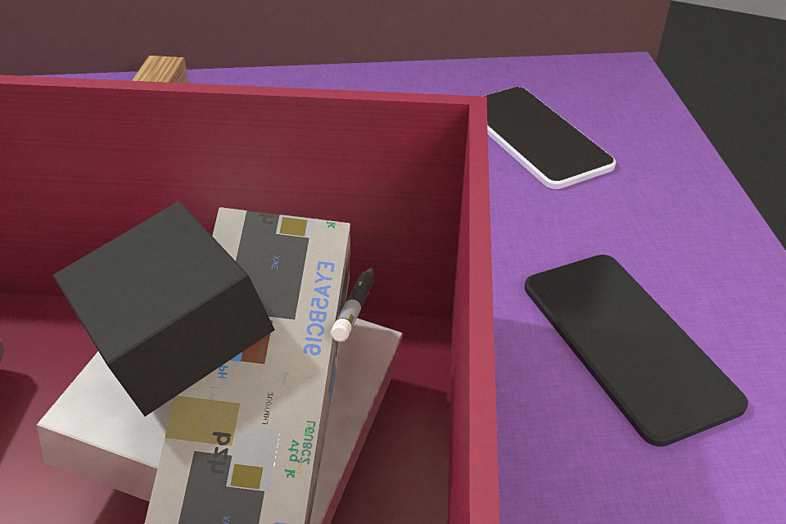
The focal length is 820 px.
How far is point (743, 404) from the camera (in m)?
0.50
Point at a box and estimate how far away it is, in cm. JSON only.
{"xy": [164, 305], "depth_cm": 35.8}
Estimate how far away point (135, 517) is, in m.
0.45
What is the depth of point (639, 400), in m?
0.50
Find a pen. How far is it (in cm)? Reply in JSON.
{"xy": [352, 306], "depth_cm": 40.5}
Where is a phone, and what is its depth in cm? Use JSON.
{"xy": [544, 140], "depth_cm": 71.7}
